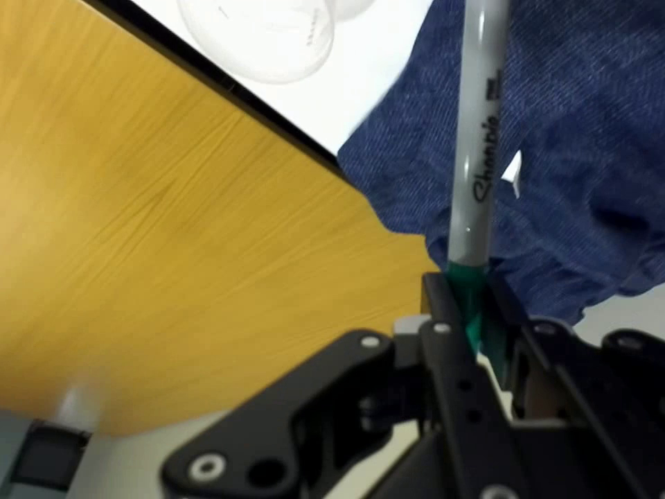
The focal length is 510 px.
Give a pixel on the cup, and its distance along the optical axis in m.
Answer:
(261,41), 0.328 m

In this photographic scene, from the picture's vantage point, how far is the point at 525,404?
12.5cm

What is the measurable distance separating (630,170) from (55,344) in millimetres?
1317

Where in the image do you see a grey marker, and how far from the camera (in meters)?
(476, 139), 0.143 meters

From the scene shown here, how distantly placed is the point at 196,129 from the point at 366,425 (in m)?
0.477

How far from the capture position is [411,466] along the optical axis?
3.36 inches

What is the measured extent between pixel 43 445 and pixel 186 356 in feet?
10.107

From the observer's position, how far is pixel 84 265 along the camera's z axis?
0.879 metres

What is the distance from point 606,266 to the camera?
1.328 ft

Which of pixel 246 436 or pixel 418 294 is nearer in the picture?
pixel 246 436

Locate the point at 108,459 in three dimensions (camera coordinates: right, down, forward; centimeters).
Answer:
(-95.5, 89.9, 225.6)

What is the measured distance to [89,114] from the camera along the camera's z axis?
0.555 meters

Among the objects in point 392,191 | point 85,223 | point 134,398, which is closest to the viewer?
point 392,191

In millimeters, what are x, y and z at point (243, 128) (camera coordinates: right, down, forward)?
(-90, -124, 528)

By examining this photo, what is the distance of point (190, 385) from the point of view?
1.413 metres

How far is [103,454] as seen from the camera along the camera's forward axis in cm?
233.2

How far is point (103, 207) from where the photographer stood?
0.711 meters

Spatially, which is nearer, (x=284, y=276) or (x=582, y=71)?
(x=582, y=71)

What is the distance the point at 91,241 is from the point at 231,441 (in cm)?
78.9
